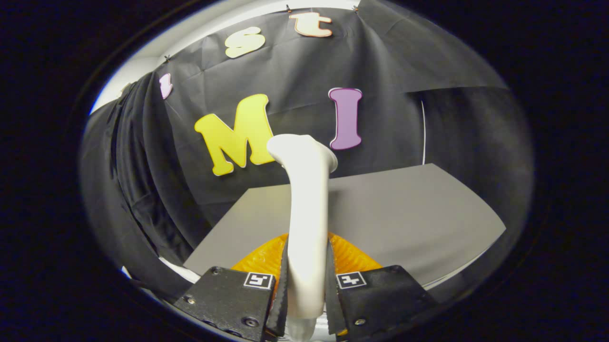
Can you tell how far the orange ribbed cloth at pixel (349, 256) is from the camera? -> The distance between the lens and the orange ribbed cloth at pixel (349, 256) is 92 mm.
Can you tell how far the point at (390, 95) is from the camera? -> The distance between the lens and the point at (390, 95) is 458 mm.
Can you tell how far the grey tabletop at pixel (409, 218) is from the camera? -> The distance between the lens and the grey tabletop at pixel (409, 218) is 170 mm.
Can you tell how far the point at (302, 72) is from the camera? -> The distance between the lens and the point at (302, 72) is 461 mm.
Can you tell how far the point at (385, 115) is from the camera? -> The distance between the lens and the point at (385, 115) is 503 mm.
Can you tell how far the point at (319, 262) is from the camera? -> The distance between the lens and the point at (319, 262) is 95 mm.
